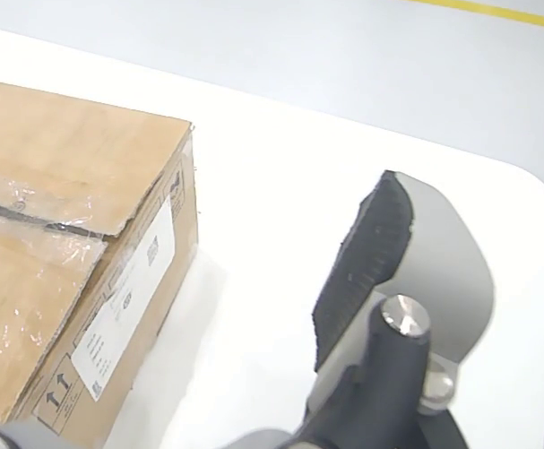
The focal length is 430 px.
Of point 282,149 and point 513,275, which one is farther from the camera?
point 282,149

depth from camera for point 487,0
2071 mm

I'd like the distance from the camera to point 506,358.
406 mm

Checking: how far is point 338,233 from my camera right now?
465 mm

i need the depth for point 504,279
450 mm

